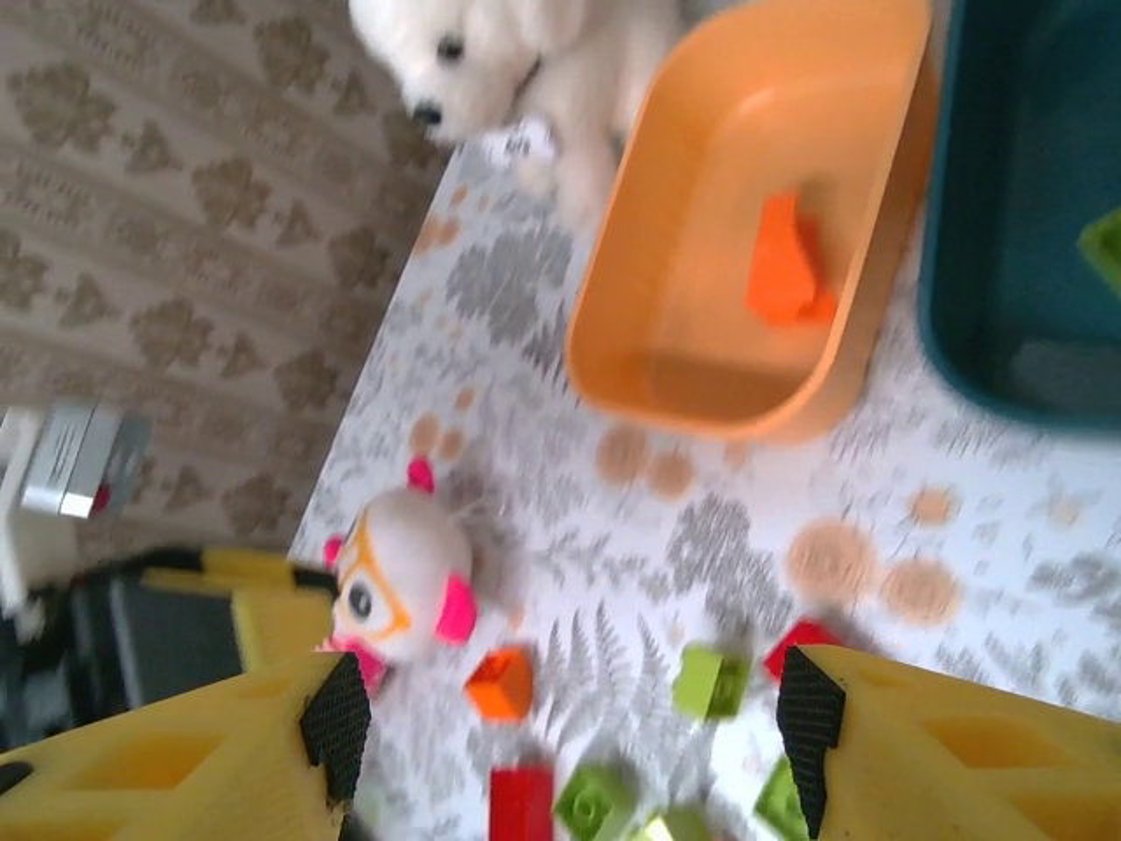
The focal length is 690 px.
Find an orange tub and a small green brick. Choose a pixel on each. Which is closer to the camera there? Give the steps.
Orange tub: at (808, 97), depth ≈ 40.6 cm
Small green brick: at (710, 684), depth ≈ 31.8 cm
Comparison: 31.8 < 40.6
Closer: small green brick
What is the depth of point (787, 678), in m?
0.09
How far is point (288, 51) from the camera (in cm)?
62.9
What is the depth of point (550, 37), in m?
0.39
